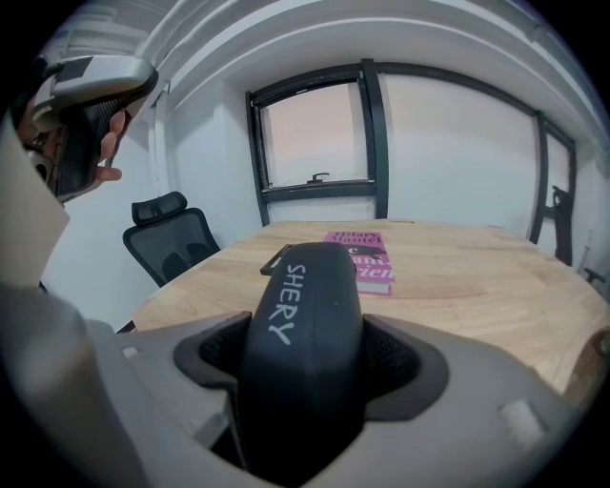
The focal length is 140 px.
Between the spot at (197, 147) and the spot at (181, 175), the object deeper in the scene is the spot at (181, 175).
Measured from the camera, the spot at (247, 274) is 13.2 inches away.
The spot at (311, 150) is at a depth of 37.8 inches.
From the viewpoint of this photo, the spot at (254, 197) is 43.5 inches away.
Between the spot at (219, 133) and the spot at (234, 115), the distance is 7.5 inches.
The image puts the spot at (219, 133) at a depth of 30.2 inches.
